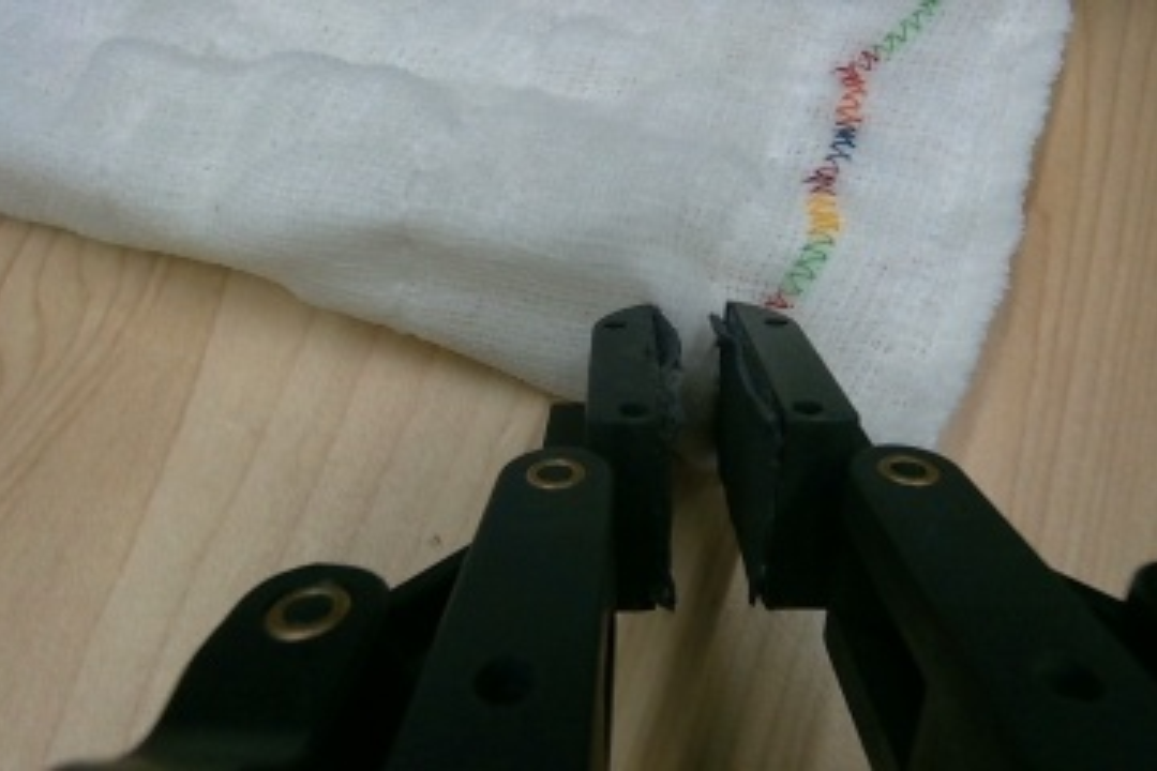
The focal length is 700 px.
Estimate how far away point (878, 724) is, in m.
0.07
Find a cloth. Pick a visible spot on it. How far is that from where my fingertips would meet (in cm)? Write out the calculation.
Where the fingertips would meet: at (705, 398), depth ~ 11.2 cm
Cloth: at (493, 168), depth ~ 10.4 cm
Ahead = object depth - fingertip depth = 10.4 - 11.2 = -0.8 cm
Right of the fingertips ~ -3.2 cm
Down from the fingertips ~ -3.4 cm
Total distance = sqrt(ahead**2 + right**2 + down**2) = sqrt((-0.8)**2 + (-3.2)**2 + (-3.4)**2) = 4.7 cm
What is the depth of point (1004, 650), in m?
0.05
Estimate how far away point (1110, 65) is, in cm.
13.9
